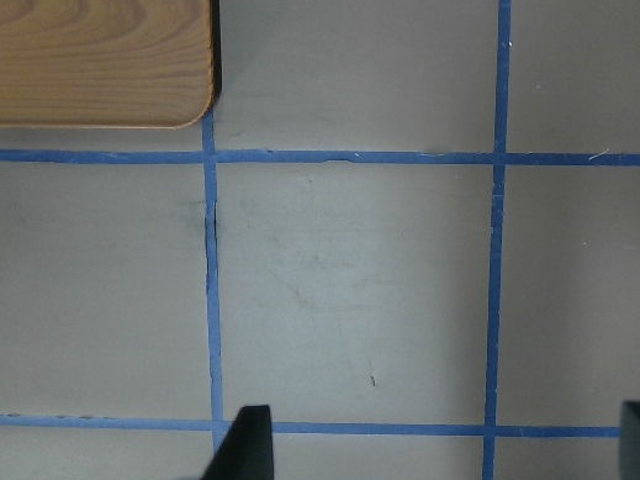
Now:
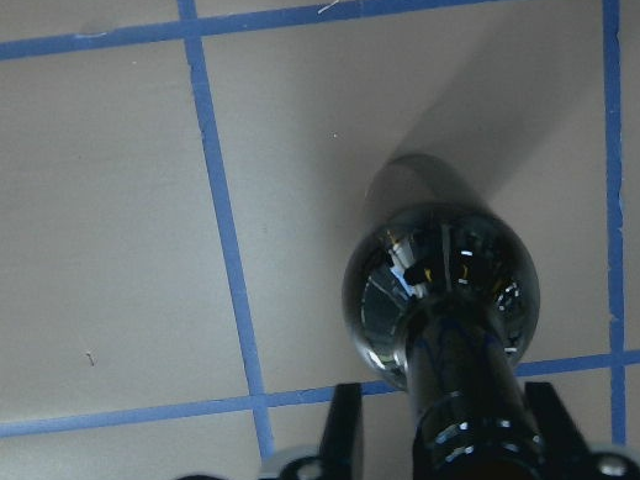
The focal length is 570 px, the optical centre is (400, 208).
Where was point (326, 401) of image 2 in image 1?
[540, 437]
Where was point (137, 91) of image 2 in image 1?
[453, 196]
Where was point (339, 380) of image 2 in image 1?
[555, 423]
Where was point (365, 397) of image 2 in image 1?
[574, 439]
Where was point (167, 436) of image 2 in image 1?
[415, 448]
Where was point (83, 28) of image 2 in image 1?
[426, 150]
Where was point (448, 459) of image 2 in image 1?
moved
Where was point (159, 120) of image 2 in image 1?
[464, 217]
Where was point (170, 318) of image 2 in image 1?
[439, 359]
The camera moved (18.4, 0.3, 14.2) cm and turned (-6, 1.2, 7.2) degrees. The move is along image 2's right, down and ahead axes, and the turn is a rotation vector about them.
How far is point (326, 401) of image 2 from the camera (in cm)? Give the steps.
In image 1: (540, 437)
Lens distortion: small
Without the rotation = (540, 437) rotated by (6, -1.2, -7.2) degrees = (546, 352)
Shift in x = 546 - 326 = 220 px
Pixels from centre = 546 - 400 = 146 px
Depth = (focal length * move right - pixels from centre * move ahead) / shift = (570 * 18.4 - 146 * 14.2) / 220 = (10488 - 2073.2) / 220 = 8414.8 / 220 = 38.2 cm
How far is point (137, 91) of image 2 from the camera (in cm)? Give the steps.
In image 1: (453, 196)
Lens distortion: small
Without the rotation = (453, 196) rotated by (6, -1.2, -7.2) degrees = (436, 130)
Shift in x = 436 - 137 = 299 px
Pixels from centre = 436 - 400 = 36 px
Depth = (focal length * move right - pixels from centre * move ahead) / shift = (570 * 18.4 - 36 * 14.2) / 299 = (10488 - 511.2) / 299 = 9976.8 / 299 = 33.4 cm
